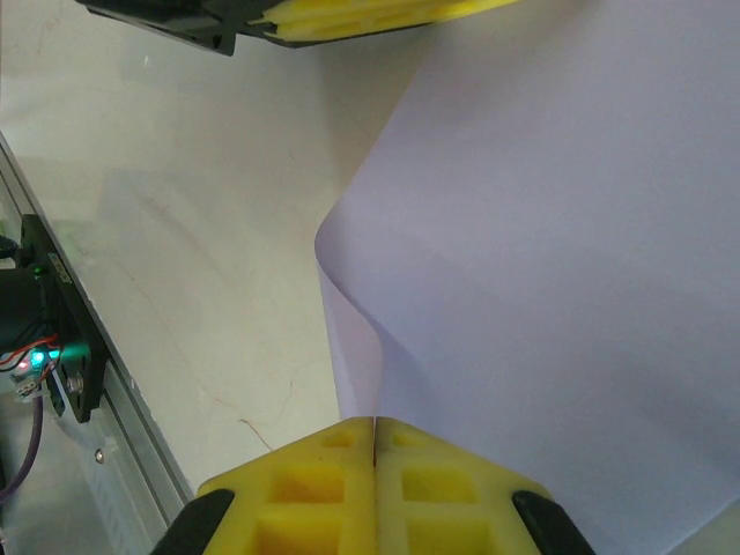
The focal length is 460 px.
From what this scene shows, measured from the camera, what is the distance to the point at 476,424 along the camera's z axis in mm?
107

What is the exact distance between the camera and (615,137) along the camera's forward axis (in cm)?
8.3

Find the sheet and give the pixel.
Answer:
(555,254)

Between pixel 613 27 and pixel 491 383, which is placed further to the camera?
pixel 491 383

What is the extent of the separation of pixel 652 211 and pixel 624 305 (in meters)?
0.018

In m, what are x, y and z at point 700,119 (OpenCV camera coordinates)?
(0.055, -0.026, 0.074)

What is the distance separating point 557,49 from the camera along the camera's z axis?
0.089 meters

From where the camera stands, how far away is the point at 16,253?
1.317ft

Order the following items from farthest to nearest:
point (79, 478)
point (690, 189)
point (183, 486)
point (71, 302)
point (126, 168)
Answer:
point (79, 478) → point (71, 302) → point (126, 168) → point (183, 486) → point (690, 189)

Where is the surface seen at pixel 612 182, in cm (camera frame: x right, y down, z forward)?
(4.5, -1.8, 8.4)

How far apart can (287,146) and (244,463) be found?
125mm

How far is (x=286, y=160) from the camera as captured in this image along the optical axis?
0.493 ft

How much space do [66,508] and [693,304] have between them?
1.591 ft

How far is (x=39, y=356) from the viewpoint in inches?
13.48

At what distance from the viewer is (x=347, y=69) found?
129mm

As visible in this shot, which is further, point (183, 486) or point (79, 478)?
point (79, 478)

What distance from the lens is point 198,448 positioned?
21.0 centimetres
